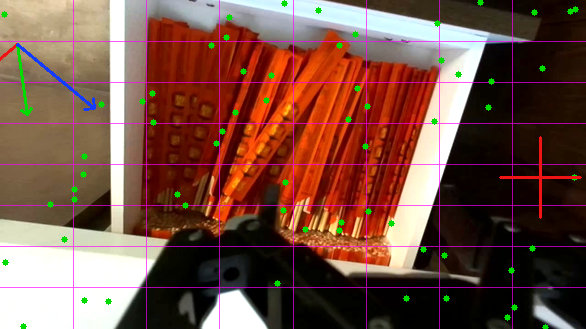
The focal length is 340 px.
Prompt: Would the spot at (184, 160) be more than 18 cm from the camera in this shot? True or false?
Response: true

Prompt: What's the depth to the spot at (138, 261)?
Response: Depth: 31.2 cm.

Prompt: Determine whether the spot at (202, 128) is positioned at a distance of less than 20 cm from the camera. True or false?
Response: false

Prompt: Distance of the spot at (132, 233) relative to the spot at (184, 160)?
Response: About 10.3 cm, straight-line.

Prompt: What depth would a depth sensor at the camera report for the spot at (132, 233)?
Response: It's roughly 39.1 cm from the lens.

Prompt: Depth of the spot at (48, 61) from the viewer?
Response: I'd estimate 114.0 cm.

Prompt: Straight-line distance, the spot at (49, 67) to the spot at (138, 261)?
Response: I get 116.7 cm.

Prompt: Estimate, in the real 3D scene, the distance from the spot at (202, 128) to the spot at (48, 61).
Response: Just about 108.9 cm.

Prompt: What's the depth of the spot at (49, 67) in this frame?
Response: It's about 114.8 cm away.

